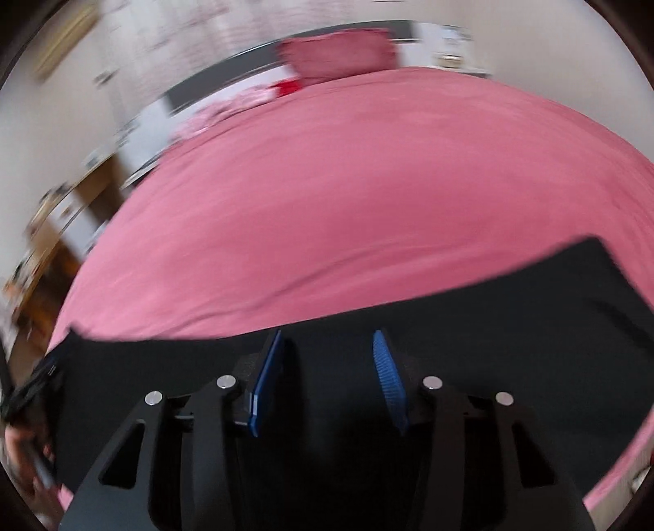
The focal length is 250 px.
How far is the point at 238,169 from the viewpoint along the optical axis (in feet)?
1.455

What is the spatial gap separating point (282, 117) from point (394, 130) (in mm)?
446

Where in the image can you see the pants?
(491, 311)

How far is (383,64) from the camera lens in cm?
112.9

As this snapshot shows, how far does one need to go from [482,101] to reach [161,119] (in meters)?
1.843

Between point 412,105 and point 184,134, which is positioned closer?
point 412,105

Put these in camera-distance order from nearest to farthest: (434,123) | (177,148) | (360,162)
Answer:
(360,162) < (434,123) < (177,148)

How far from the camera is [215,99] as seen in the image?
1.229 meters

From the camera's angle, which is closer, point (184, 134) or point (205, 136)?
point (205, 136)

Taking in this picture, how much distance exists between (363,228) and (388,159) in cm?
15.2

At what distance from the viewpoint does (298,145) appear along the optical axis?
17.33 inches

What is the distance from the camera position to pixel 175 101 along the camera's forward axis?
45.49 inches

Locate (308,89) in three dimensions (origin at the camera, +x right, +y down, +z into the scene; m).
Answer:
(-0.101, -0.957, 1.050)

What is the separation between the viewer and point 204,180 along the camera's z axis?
0.470 metres

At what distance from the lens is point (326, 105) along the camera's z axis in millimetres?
646

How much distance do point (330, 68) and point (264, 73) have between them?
1.406 feet

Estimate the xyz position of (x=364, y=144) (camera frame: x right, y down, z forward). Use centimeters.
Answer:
(6.0, -20.8, 36.7)

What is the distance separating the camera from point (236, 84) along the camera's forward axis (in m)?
1.196
